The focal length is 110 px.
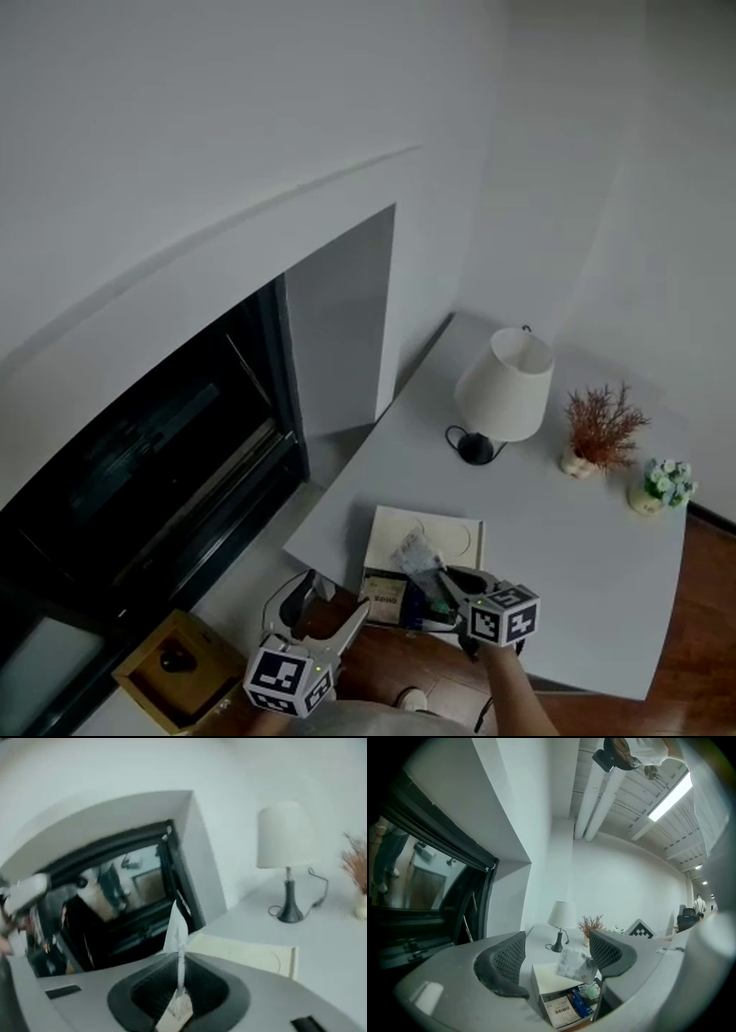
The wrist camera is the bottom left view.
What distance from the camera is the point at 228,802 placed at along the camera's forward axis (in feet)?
1.758

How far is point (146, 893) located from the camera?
53.32 inches

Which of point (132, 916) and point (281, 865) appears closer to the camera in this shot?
point (281, 865)

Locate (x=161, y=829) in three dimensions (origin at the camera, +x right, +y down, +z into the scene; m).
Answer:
(-0.138, -0.348, 0.669)

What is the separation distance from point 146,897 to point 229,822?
1.174 m

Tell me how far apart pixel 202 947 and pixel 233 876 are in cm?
41.4

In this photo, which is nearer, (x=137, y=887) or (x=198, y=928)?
(x=198, y=928)

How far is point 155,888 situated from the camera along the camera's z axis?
4.558ft

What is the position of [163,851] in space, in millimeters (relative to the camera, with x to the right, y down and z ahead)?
(-149, -253, 825)

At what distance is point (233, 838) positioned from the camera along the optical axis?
545 mm

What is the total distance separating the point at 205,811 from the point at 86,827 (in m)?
0.553

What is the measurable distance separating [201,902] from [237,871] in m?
0.321

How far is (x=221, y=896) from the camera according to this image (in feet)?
1.804

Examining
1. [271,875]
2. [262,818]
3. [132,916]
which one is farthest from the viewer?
[132,916]

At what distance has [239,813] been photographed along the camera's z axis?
0.569 meters

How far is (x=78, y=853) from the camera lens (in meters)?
0.495

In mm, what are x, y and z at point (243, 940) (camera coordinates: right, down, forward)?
(192, 172, 310)

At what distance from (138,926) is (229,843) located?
3.751ft

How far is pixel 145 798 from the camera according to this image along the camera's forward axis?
0.407m

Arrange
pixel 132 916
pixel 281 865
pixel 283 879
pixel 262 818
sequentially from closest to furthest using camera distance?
pixel 281 865 < pixel 262 818 < pixel 283 879 < pixel 132 916

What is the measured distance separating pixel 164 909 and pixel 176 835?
838mm

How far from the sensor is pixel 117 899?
1.235 metres

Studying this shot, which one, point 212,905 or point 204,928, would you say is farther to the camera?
point 212,905
